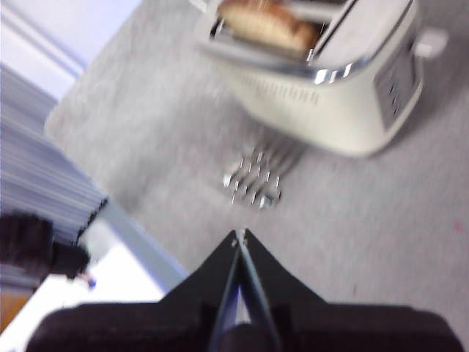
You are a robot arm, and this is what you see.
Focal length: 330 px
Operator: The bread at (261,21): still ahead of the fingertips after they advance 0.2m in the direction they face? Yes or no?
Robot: Yes.
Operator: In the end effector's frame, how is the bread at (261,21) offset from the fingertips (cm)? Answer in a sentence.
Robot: In the end effector's own frame, reaching the bread at (261,21) takes a move of 2.1cm to the right, 9.5cm up and 26.2cm forward.
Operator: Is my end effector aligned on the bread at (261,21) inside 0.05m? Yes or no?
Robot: No.
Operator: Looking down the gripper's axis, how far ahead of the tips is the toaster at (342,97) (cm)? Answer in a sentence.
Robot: For the fingertips to be even with the toaster at (342,97), the arm must advance 22.2cm.
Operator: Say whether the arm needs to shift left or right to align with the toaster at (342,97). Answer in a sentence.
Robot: The toaster at (342,97) is positioned to the gripper's right.
